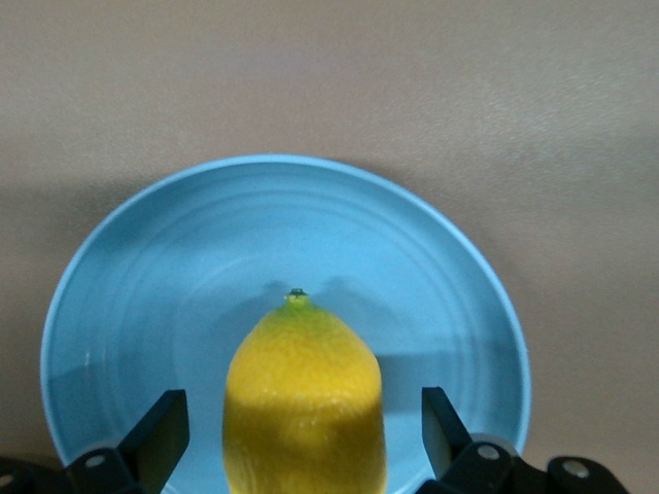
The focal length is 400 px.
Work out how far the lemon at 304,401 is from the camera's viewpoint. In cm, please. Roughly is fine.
12
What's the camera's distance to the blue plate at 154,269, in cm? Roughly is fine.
16
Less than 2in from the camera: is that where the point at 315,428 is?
No
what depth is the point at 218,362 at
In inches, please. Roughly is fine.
7
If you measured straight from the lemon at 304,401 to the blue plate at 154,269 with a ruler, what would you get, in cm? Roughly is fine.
9
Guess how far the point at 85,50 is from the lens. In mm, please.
162
